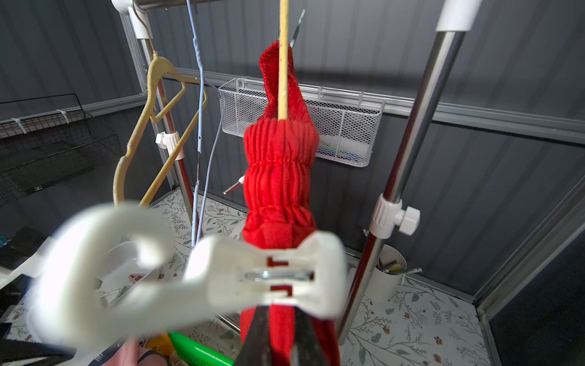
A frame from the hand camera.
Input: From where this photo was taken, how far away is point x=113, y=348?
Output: 31.7 centimeters.
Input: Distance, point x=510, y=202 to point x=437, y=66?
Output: 48.8 centimeters.
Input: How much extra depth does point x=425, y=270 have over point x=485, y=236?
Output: 11.4 centimeters.
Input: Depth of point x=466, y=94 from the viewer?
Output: 39.9 centimeters.
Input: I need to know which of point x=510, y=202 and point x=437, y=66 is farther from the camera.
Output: Point x=510, y=202.
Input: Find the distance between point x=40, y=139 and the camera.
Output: 56.4 centimeters.
